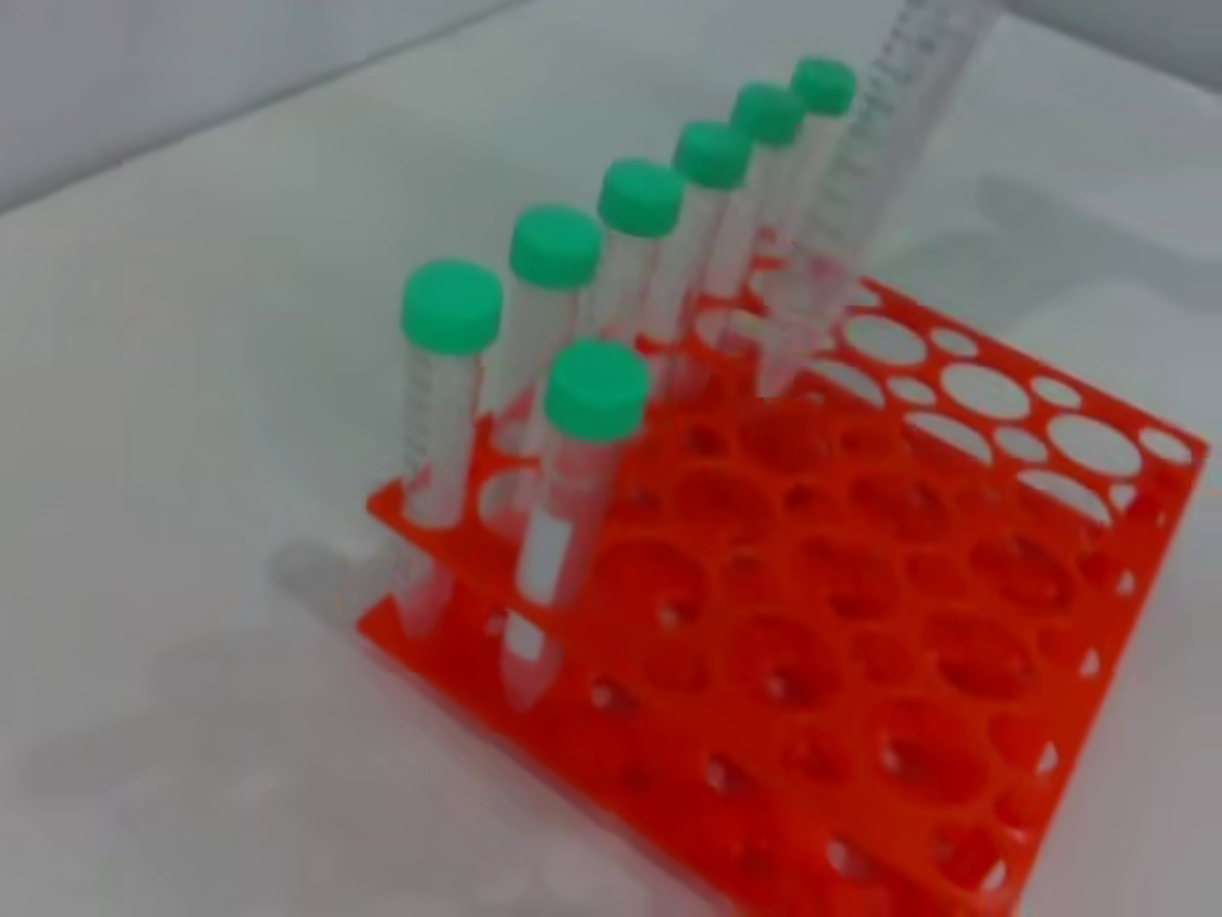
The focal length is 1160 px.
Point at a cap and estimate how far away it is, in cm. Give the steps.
Location: (451, 297)
Edge pixels: (403, 302), (501, 312)
Size in the image = sqrt((501 - 403)^2 + (312 - 302)^2) = 99 px
Actual size: about 2.0 cm
Depth = focal length * actual size / size in the image = 1160 * 2.0 / 99 = 23.4 cm
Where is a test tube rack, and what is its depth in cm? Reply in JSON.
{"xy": [846, 631], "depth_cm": 27.1}
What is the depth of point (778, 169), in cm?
35.4
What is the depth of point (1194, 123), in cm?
71.4
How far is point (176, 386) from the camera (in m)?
0.37
